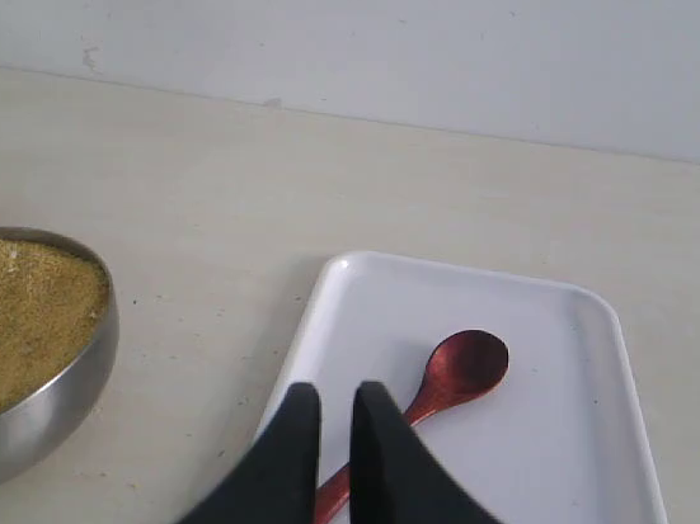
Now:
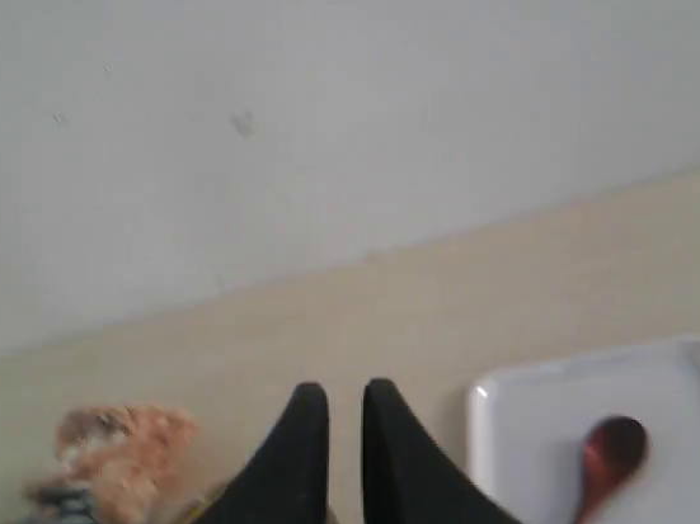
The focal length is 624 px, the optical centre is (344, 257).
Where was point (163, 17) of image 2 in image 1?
out of view
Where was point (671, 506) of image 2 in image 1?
[511, 436]
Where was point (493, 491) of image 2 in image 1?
[320, 368]
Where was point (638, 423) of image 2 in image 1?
[505, 348]
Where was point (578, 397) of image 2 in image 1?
[446, 306]
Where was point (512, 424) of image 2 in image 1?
[365, 309]
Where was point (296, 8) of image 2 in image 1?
out of view
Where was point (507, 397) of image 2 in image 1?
[369, 283]
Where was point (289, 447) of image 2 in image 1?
on the gripper
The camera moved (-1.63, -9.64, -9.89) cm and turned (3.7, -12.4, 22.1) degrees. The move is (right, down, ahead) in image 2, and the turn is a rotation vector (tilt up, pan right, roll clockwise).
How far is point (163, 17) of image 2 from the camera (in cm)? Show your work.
Match in image 1: out of view, so can't triangulate
Estimated depth ≈ 65.3 cm
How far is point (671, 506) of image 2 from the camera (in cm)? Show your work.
Match in image 1: (511, 436)
Lens distortion: small
With the camera's turn undone = (511, 436) rotated by (-3.7, 12.4, -22.1) degrees = (741, 386)
Shift in y = 386 - 506 = -120 px
Pixels from centre = 386 - 257 = 129 px
Depth = (focal length * move down - pixels from centre * move ahead) / shift = (624 * (-9.64) - 129 * (-9.89)) / (-120) = (-6015.36 - (-1275.81)) / (-120) = -4739.55 / (-120) = 39.5 cm
